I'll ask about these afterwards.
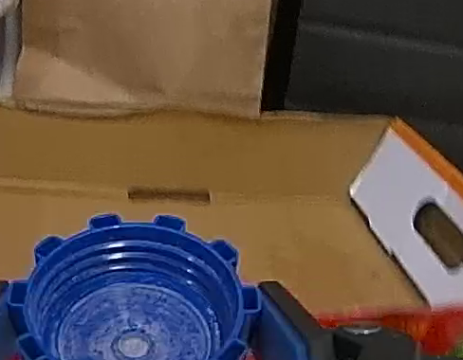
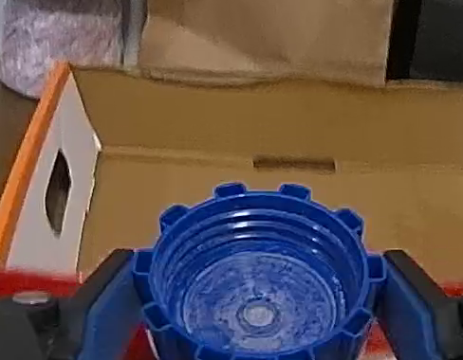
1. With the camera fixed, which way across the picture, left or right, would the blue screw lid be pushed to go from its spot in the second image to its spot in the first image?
left
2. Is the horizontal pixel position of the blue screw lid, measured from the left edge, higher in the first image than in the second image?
no
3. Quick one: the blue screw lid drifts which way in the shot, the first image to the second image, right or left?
right
